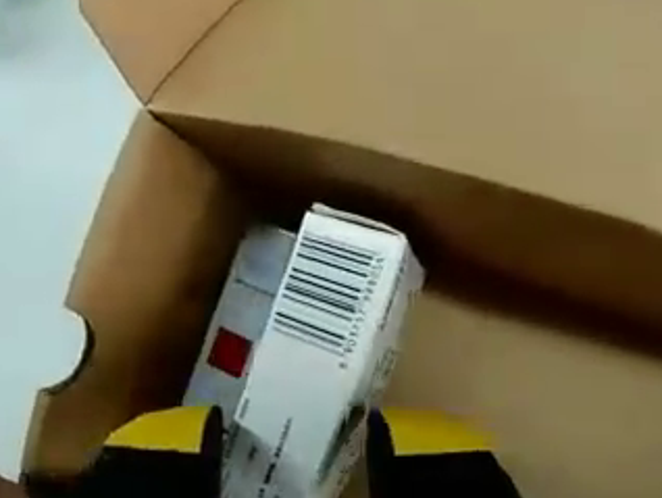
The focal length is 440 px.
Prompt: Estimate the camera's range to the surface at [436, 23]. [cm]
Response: 11.2cm

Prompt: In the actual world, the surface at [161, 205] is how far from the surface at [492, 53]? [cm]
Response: 10.6cm

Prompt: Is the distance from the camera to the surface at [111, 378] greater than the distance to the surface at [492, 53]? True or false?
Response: true

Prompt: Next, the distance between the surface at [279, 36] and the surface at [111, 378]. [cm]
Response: 12.1cm

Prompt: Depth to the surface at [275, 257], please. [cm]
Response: 16.1cm

